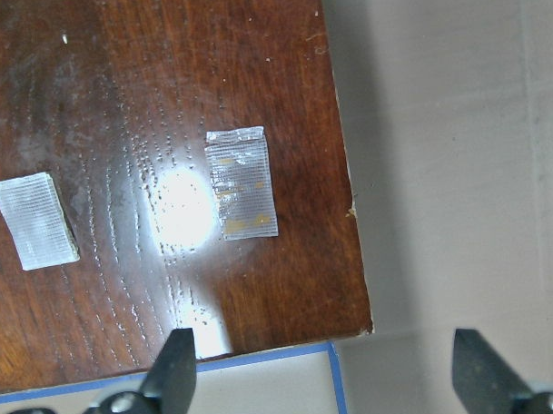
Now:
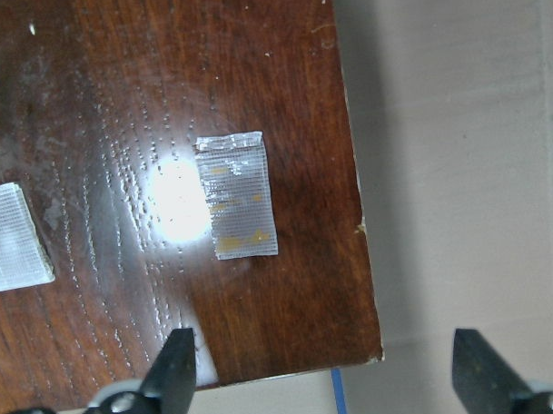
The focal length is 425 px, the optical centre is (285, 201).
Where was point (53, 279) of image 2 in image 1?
[77, 258]
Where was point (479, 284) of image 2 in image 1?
[471, 279]
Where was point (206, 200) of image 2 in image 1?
[214, 187]
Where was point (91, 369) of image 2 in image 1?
[110, 341]
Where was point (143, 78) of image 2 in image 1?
[160, 81]
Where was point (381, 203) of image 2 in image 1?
[377, 202]
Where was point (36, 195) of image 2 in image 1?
[65, 184]
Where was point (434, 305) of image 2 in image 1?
[428, 299]
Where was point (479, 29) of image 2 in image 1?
[465, 39]
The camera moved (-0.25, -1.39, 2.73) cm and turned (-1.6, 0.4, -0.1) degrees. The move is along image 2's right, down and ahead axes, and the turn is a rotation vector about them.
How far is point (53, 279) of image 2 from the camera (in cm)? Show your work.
In image 1: (77, 258)
Lens distortion: small
Without the rotation = (77, 258) rotated by (1.6, -0.4, 0.1) degrees = (74, 246)
Parallax in y = 246 - 279 = -33 px
Pixels from centre = 246 - 201 = 45 px
Depth = (focal length * move down - pixels from centre * move ahead) / parallax = (425 * (-1.39) - 45 * 2.73) / (-33) = (-590.75 - 122.85) / (-33) = -713.6 / (-33) = 21.6 cm
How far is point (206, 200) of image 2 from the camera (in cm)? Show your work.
In image 1: (214, 187)
Lens distortion: small
Without the rotation = (214, 187) rotated by (1.6, -0.4, 0.1) degrees = (211, 175)
Parallax in y = 175 - 200 = -25 px
Pixels from centre = 175 - 201 = -26 px
Depth = (focal length * move down - pixels from centre * move ahead) / parallax = (425 * (-1.39) - (-26) * 2.73) / (-25) = (-590.75 - (-70.98)) / (-25) = -519.77 / (-25) = 20.8 cm
